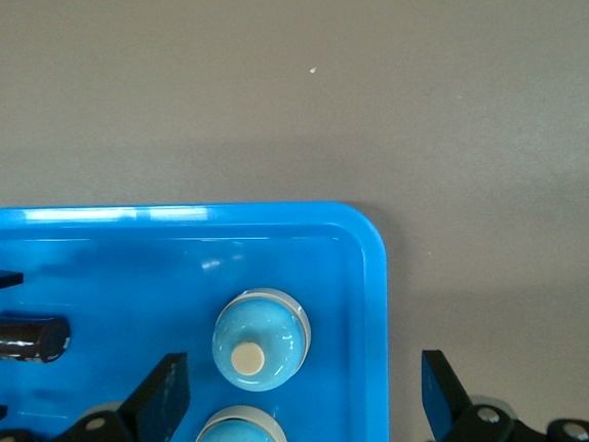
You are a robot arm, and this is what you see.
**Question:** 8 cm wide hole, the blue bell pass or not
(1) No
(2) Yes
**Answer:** (2) Yes

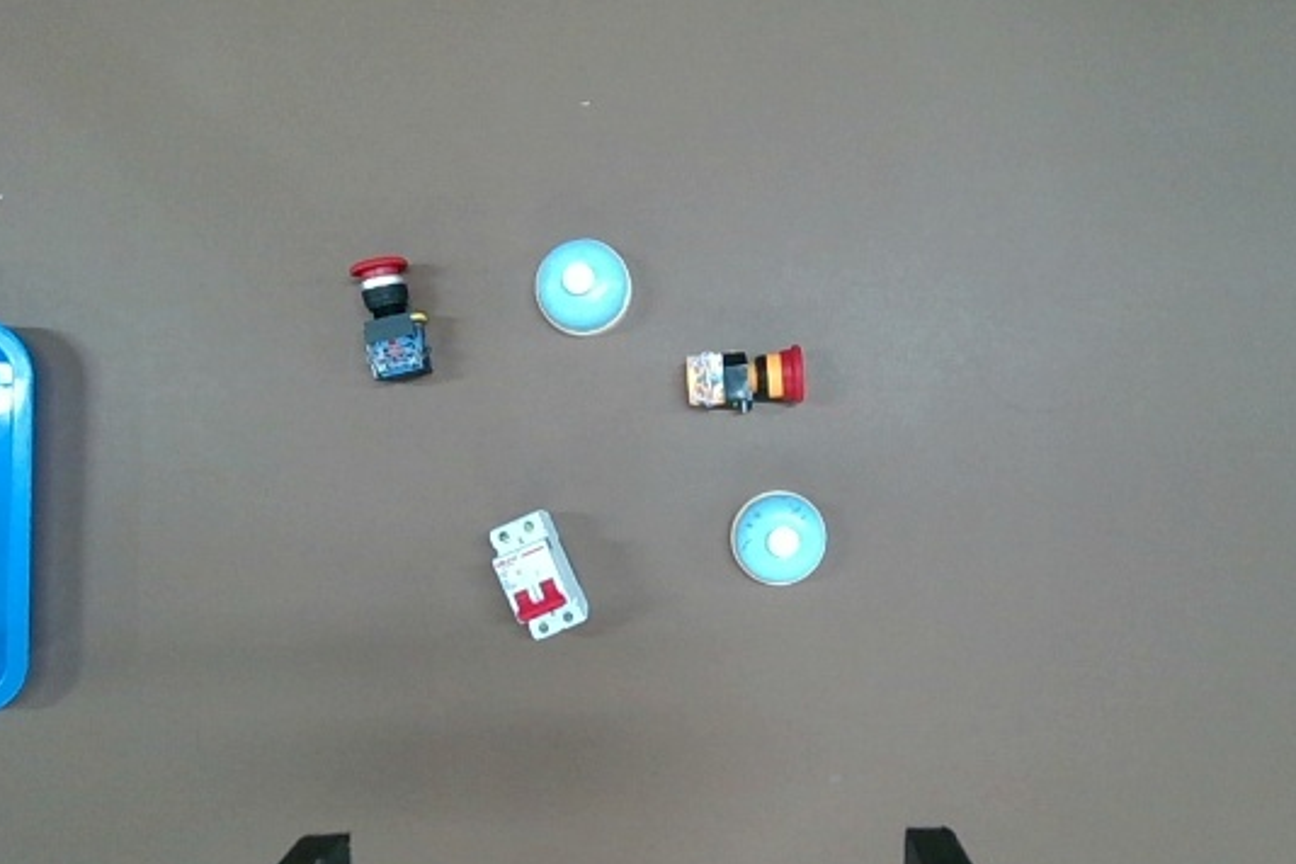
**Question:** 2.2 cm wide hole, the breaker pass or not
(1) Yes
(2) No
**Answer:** (2) No

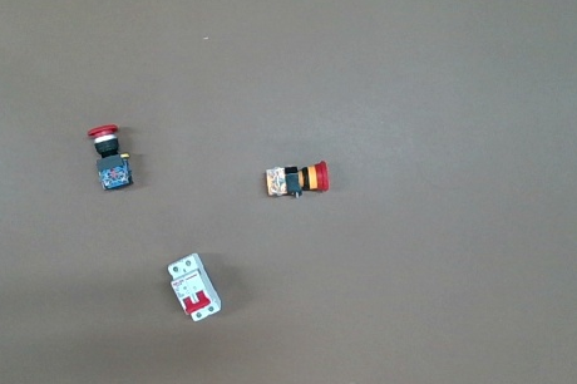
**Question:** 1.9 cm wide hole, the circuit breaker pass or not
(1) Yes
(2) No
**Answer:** (2) No

